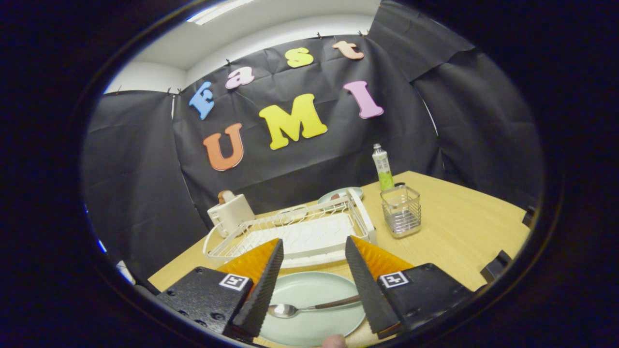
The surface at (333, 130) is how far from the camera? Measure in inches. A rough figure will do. about 34 inches
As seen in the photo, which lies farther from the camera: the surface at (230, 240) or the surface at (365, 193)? the surface at (365, 193)
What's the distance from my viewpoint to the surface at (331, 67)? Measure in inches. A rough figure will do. about 32 inches
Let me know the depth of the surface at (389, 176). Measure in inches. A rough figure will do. about 23 inches
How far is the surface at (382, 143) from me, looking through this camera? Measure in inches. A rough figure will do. about 34 inches
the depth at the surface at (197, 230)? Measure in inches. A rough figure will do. about 33 inches
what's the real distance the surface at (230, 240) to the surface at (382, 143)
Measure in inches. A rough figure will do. about 37 inches
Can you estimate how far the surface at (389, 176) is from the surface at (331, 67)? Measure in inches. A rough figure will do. about 36 inches
